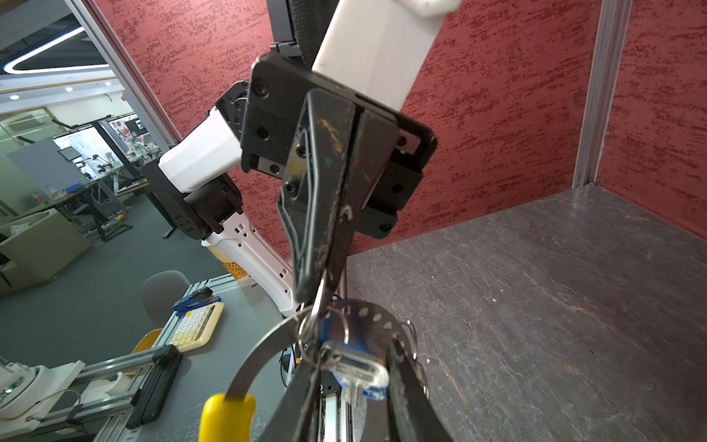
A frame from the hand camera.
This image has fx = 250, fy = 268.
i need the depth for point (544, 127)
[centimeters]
64.8

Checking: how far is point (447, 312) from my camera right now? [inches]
20.5

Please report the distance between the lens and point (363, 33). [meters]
0.108

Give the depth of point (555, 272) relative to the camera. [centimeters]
51.5

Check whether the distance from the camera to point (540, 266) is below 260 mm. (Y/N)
N

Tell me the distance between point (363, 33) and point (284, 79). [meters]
0.039

